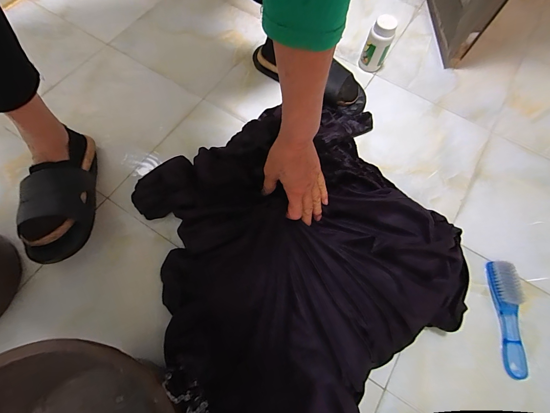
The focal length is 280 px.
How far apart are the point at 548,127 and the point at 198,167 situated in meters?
0.769

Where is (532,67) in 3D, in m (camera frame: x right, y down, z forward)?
(0.634, -0.341, 0.688)

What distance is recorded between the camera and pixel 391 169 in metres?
0.597

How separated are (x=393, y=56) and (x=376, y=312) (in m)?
0.623

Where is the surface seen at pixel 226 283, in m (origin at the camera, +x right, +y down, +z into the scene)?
(-0.074, 0.117, 0.427)

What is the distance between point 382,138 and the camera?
0.625 meters

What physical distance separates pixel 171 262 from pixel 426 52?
79.3 cm

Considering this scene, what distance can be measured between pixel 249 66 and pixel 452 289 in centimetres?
63.0

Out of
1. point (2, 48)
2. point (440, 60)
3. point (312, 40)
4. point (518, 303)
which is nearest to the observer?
point (312, 40)

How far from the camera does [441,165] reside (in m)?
0.594

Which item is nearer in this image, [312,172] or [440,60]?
[312,172]

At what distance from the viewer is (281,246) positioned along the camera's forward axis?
43.0 centimetres

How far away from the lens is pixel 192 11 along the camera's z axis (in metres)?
0.743

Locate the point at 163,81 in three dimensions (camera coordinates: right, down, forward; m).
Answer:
(-0.264, -0.294, 0.656)

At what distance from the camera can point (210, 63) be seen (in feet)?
2.269

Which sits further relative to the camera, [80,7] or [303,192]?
[80,7]

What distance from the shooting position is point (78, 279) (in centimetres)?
47.9

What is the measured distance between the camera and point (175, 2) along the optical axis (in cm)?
75.2

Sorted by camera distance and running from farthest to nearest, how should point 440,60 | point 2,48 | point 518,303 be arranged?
point 440,60
point 518,303
point 2,48

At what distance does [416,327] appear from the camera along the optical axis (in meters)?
0.429

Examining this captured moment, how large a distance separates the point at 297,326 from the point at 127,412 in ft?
0.708

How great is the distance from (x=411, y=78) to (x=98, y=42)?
774 millimetres

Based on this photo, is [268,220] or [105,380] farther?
[268,220]
